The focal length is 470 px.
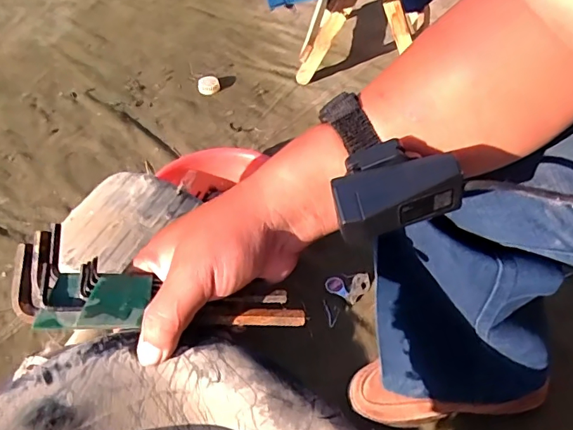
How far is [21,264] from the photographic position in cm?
27.8

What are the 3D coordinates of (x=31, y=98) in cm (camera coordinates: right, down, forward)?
(-61.9, -28.2, 111.4)

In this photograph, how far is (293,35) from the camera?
1.289m

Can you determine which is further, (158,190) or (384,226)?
(158,190)

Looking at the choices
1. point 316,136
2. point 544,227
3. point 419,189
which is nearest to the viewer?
point 419,189

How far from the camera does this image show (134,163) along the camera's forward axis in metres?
0.944

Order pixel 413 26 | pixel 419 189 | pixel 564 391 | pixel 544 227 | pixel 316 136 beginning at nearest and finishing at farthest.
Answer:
1. pixel 419 189
2. pixel 316 136
3. pixel 544 227
4. pixel 564 391
5. pixel 413 26

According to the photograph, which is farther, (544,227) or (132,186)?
(132,186)

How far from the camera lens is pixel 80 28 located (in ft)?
4.210

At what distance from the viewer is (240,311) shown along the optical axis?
301mm

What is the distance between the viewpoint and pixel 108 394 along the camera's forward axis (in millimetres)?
266

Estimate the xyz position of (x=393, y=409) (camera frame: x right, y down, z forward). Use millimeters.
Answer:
(137, 250, 616)

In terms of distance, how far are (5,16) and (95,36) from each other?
0.297 meters

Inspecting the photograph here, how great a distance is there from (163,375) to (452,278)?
0.800ft

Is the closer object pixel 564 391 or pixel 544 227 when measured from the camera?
pixel 544 227

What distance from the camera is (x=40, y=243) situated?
10.98 inches

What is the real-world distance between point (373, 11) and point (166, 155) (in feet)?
2.332

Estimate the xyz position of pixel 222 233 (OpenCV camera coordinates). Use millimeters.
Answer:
(-37, 11, 269)

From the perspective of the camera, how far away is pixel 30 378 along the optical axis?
254mm

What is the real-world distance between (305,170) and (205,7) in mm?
1265

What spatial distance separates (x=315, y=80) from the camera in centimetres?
115.1

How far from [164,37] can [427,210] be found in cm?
115.7

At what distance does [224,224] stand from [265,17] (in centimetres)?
123.6
